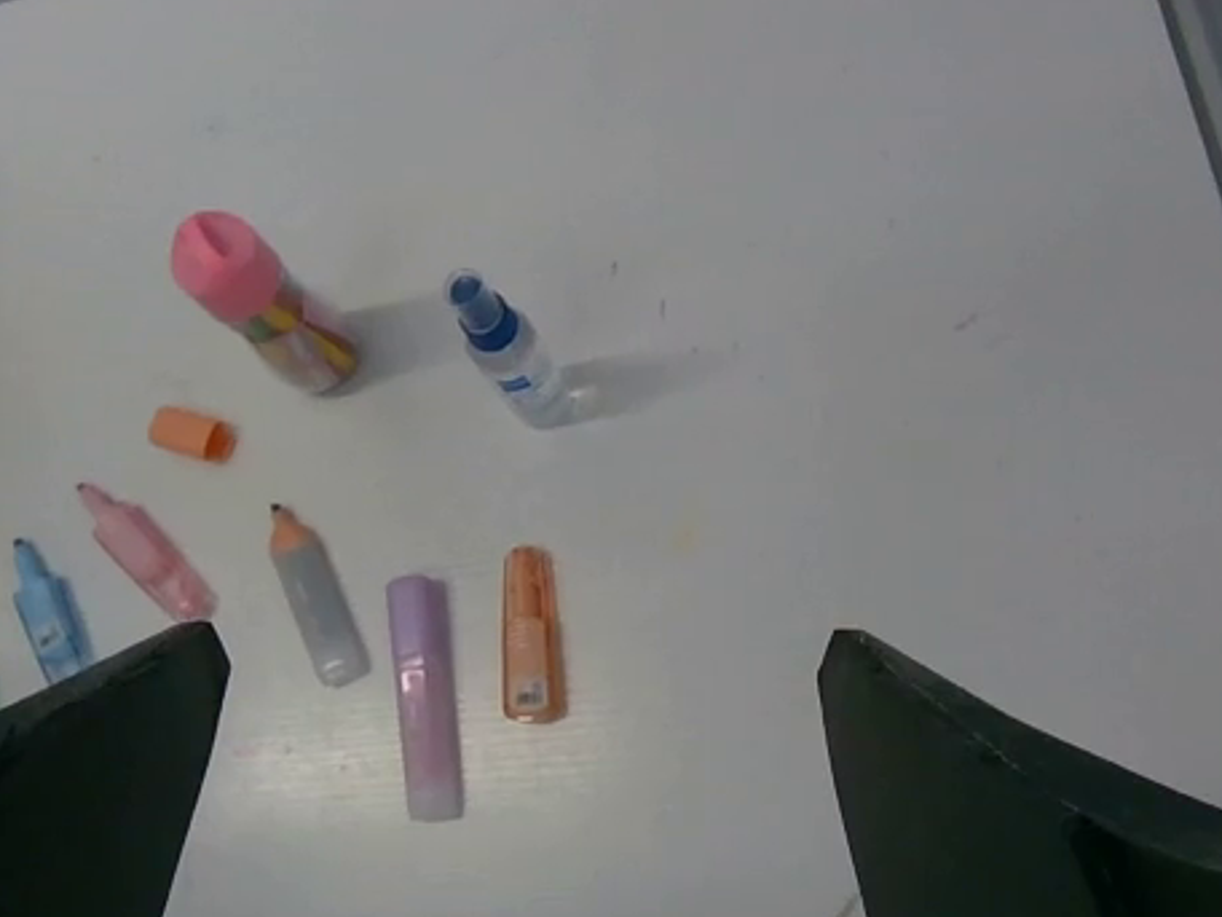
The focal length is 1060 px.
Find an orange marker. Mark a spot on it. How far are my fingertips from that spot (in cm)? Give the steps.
Where the fingertips would meet: at (515, 653), depth ≈ 14.9 cm
Orange marker: at (529, 591), depth ≈ 51.2 cm
Forward = object depth - fingertip depth = 51.2 - 14.9 = 36.3 cm
Right of the fingertips ≈ -0.7 cm
Down from the fingertips ≈ 1.6 cm
Distance = √(forward² + right² + down²) = √(36.3² + (-0.7)² + 1.6²) = 36.3 cm
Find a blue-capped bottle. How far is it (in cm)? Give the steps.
Pixel: (499, 336)
Edges: (477, 366), (534, 332)
Apparent span = √((534 - 477)² + (366 - 332)²) = 66 px
Physical span ≈ 3.0 cm
Depth = focal length × physical span / apparent span = 1060 × 3.0 / 66 = 48.2 cm
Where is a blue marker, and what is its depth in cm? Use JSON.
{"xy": [46, 612], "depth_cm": 57.1}
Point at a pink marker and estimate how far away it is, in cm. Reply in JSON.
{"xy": [124, 532], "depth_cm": 57.4}
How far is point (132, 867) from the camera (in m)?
0.121
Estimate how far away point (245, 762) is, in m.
0.535
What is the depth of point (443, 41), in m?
0.617
